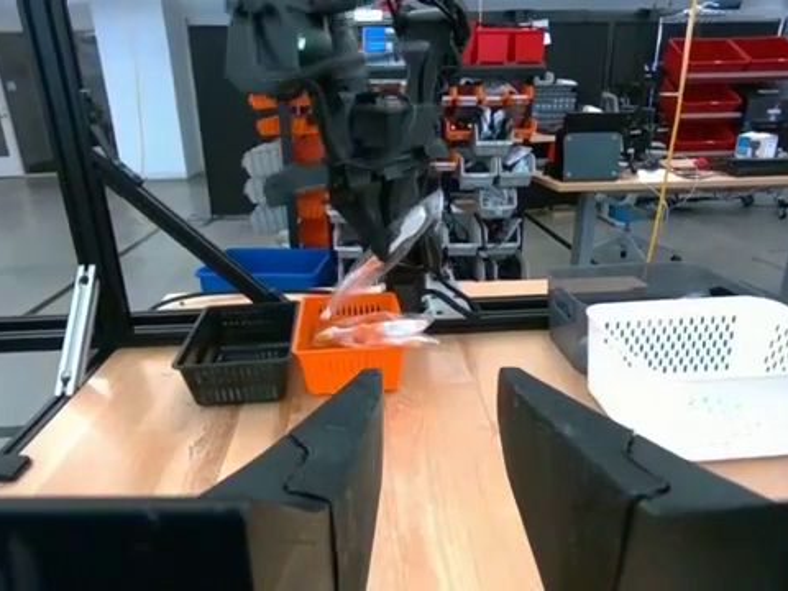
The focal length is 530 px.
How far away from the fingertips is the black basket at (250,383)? 0.429 meters
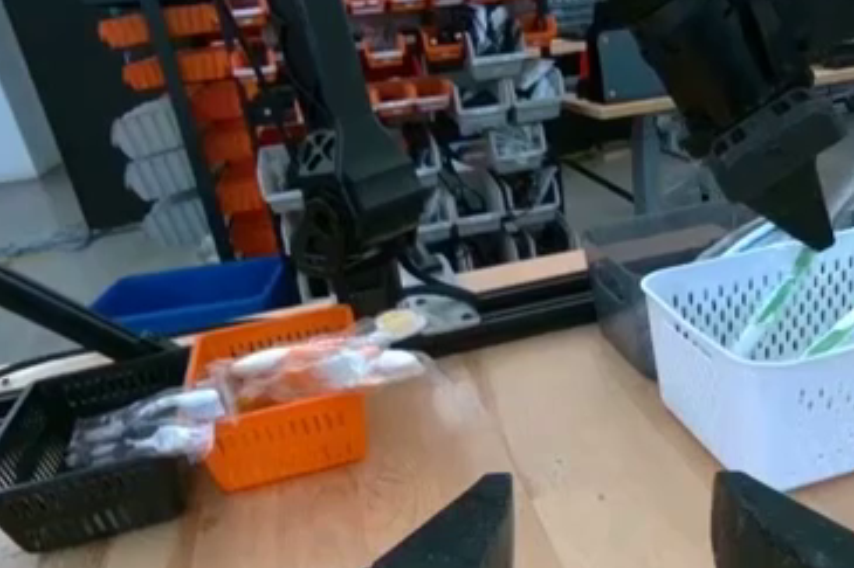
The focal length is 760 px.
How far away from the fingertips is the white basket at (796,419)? 0.291 meters
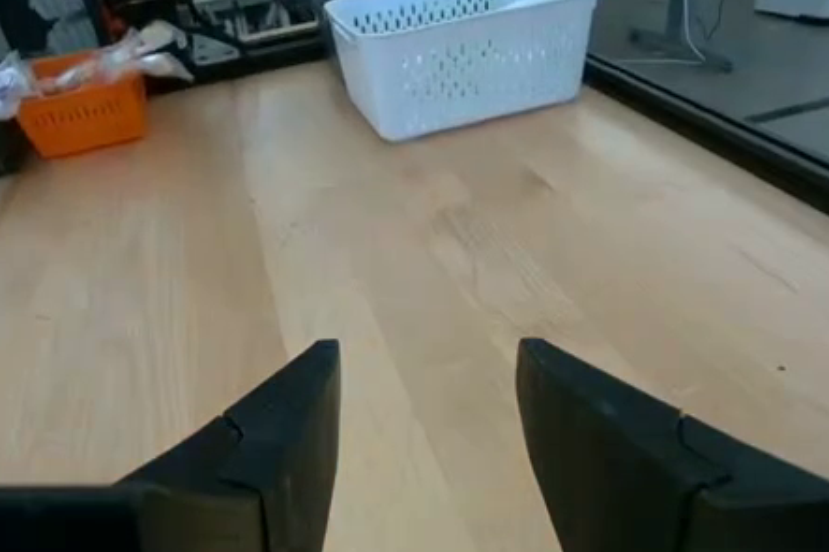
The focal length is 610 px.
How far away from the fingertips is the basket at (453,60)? 0.371 meters
